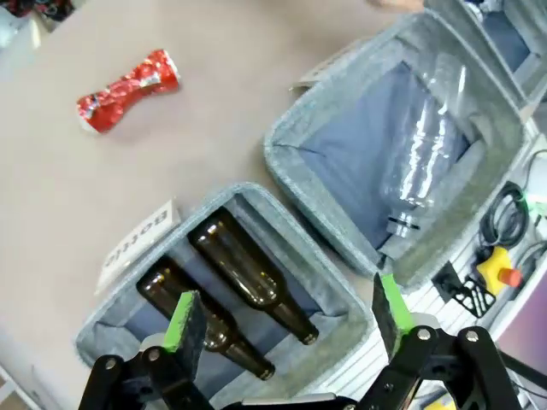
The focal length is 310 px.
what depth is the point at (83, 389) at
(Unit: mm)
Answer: 344 millimeters
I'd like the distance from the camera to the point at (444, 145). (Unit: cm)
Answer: 39.9 centimeters
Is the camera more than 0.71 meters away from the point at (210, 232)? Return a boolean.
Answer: false
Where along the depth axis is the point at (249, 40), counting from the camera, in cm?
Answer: 35.8 centimeters
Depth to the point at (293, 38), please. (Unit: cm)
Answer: 36.6 centimeters
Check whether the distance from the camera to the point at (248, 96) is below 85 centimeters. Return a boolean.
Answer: true
